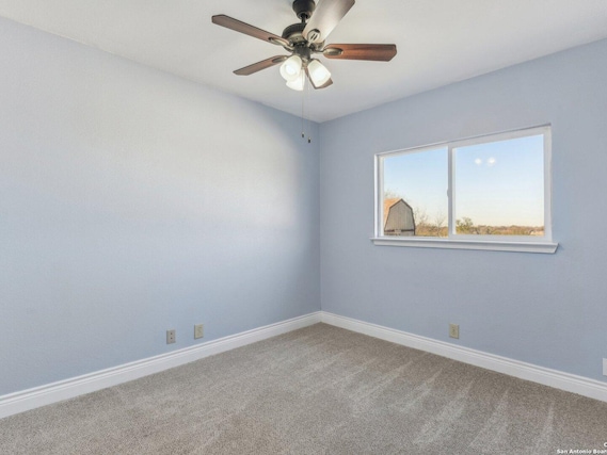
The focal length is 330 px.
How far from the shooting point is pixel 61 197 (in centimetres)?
220

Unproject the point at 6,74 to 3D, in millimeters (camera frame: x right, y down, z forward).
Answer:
(-1816, -942, 2014)

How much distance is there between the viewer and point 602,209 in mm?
2123

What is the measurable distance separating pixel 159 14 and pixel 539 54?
2.60 meters

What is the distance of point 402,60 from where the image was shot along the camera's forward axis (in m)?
2.44

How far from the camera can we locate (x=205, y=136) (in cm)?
293

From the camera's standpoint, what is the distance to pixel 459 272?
2820 mm

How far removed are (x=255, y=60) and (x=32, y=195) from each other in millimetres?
1770

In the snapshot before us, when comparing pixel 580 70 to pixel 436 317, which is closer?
pixel 580 70

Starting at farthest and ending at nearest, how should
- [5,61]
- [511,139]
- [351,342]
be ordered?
[351,342] → [511,139] → [5,61]

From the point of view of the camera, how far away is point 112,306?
7.93 feet

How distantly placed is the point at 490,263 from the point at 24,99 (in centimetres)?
351

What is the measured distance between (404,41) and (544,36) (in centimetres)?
90

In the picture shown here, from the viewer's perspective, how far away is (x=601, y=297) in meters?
2.13

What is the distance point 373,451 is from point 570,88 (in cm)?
266

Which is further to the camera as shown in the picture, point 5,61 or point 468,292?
point 468,292

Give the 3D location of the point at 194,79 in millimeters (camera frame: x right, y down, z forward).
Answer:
(-936, -1279, 2814)

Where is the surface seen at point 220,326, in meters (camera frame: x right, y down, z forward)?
(-0.77, 0.92, 3.03)

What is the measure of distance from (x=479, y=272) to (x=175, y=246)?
2556 mm

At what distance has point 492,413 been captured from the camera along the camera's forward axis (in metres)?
2.00

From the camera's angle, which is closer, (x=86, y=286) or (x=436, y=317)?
(x=86, y=286)

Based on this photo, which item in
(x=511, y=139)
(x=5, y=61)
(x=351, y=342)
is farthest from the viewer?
(x=351, y=342)

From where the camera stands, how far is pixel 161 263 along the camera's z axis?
8.75ft
